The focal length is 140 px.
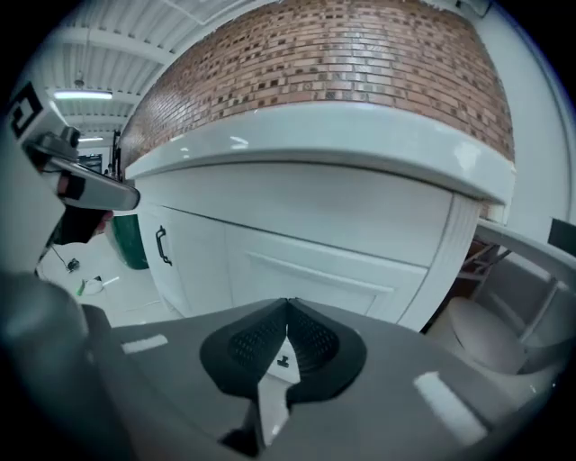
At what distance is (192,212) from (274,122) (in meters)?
0.231

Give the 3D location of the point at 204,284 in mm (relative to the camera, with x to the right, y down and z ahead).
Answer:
(-208, 130, 290)

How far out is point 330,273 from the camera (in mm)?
163

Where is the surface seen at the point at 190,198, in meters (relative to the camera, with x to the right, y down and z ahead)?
(-0.195, -0.066, 0.230)

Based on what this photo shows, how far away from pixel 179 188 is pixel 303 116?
28.5 centimetres

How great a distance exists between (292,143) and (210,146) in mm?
119

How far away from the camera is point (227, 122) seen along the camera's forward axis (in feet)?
0.424

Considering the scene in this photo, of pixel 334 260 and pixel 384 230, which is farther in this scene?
pixel 334 260

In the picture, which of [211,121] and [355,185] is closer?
[355,185]

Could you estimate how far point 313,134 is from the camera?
0.103 meters

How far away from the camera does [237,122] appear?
4.93 inches

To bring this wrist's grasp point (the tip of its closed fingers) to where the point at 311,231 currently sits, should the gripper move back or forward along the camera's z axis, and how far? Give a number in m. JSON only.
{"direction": "forward", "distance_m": 0.052}

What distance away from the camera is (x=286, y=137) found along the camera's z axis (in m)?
0.112

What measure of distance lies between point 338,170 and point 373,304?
174mm

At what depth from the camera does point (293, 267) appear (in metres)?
0.181

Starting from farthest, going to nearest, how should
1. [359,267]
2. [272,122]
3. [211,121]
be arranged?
1. [211,121]
2. [359,267]
3. [272,122]

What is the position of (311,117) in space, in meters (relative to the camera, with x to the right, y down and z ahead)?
(0.020, -0.102, 0.099)

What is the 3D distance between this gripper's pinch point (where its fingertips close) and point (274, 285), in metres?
0.103

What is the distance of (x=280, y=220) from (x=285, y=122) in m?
0.108

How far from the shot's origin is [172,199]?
0.262 meters

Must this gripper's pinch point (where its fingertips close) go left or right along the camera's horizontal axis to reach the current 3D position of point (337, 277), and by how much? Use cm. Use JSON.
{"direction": "right", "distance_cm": 6.8}

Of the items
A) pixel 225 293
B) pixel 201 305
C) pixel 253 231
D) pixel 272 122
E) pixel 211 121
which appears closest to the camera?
pixel 272 122

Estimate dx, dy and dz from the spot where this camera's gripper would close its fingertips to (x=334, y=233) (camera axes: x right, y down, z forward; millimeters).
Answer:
(58, -51, 43)

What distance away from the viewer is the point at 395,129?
78mm

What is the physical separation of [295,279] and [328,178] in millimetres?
137

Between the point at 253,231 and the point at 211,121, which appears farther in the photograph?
the point at 211,121

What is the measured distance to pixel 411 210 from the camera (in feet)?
0.367
